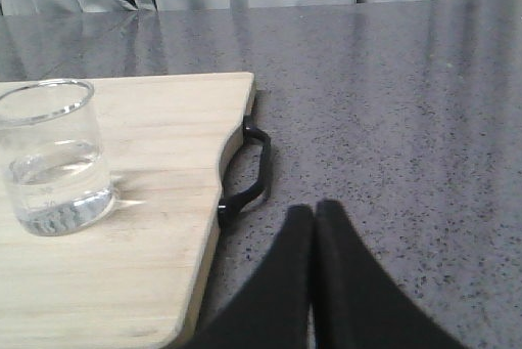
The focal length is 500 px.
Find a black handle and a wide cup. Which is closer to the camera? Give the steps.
Black handle: pixel (230, 205), depth ≈ 26.2 cm
Wide cup: pixel (46, 144), depth ≈ 22.2 cm
Comparison: 22.2 < 26.2
Closer: wide cup
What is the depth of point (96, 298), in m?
0.201
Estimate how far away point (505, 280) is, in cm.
22.4
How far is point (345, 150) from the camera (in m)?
0.335
